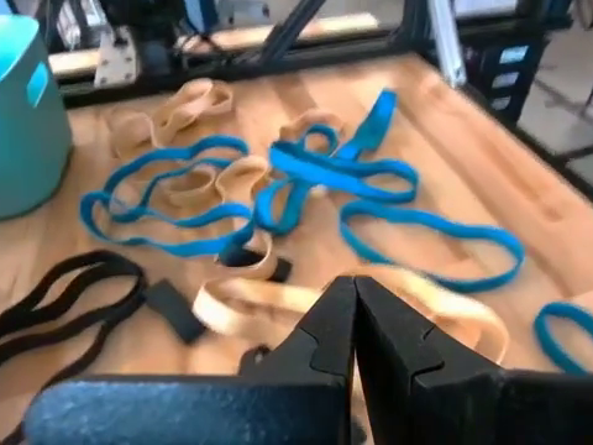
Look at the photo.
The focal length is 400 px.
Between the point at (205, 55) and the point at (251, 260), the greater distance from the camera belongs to the point at (205, 55).
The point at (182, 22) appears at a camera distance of 505 mm.
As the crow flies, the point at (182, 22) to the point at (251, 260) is 356 mm.
